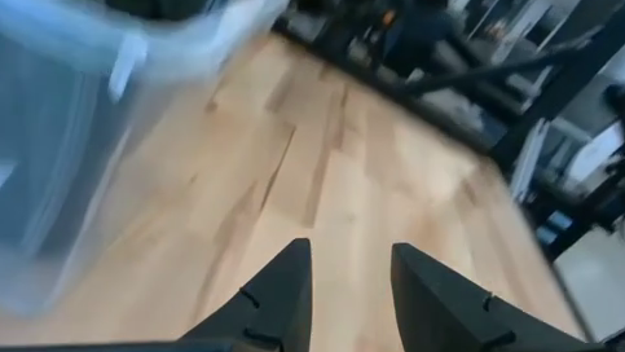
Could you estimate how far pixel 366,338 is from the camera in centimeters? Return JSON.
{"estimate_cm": 26.9}

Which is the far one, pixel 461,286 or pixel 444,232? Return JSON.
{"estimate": "pixel 444,232"}

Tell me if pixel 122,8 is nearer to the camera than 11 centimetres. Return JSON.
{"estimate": false}

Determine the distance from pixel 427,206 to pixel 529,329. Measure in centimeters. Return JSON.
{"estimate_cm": 38.8}

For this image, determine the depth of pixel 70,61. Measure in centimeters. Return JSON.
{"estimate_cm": 10.6}

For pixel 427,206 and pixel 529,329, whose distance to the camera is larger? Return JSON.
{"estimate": "pixel 427,206"}

